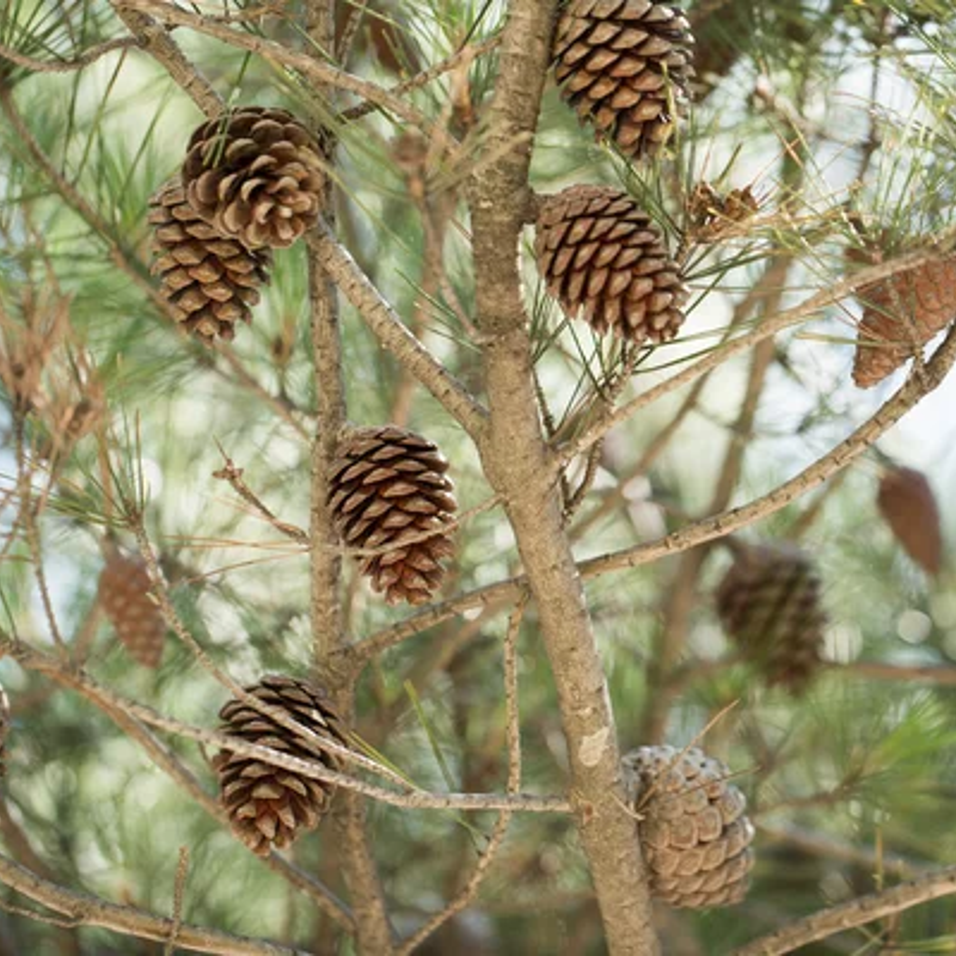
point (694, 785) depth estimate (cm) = 110.2
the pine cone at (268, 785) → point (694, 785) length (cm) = 18.4
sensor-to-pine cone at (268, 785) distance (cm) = 104.1
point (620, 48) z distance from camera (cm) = 99.1
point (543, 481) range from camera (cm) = 104.1
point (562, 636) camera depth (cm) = 105.8
